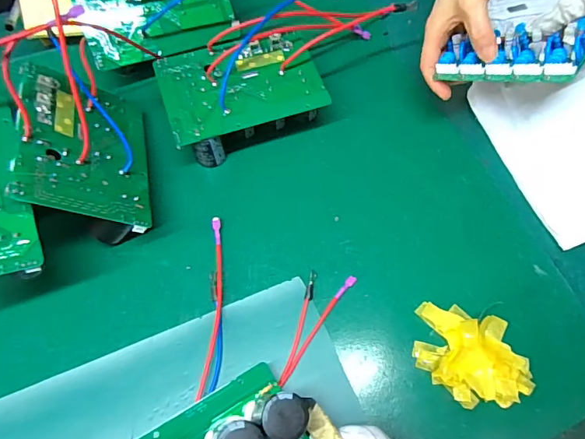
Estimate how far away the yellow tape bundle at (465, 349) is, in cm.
39.2
